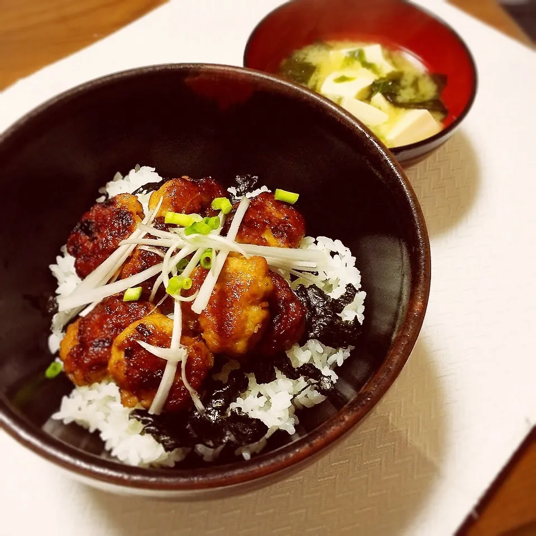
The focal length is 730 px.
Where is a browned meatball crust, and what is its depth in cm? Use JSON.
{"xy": [152, 368], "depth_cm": 24.7}
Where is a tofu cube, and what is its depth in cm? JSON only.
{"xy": [412, 128], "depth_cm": 34.5}
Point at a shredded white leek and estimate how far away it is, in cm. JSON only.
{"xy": [219, 261], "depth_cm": 25.7}
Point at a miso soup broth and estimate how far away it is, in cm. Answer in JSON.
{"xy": [373, 88], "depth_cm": 37.6}
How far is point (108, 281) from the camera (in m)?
0.275
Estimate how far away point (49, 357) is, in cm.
27.6
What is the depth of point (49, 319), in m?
0.283
